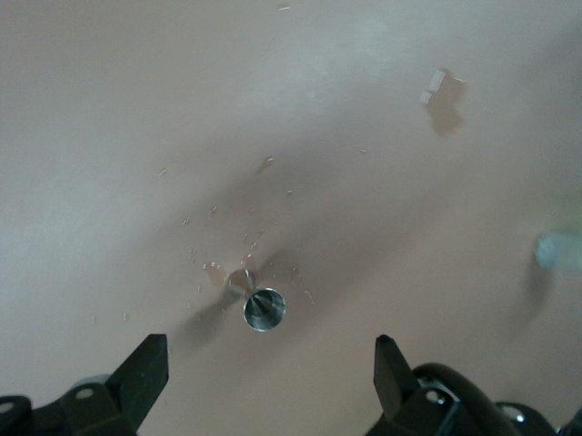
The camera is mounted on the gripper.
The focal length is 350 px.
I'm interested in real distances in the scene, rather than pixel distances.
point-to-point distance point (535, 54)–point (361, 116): 42.1 cm
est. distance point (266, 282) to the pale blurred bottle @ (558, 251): 58.5 cm
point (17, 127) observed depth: 38.9 cm
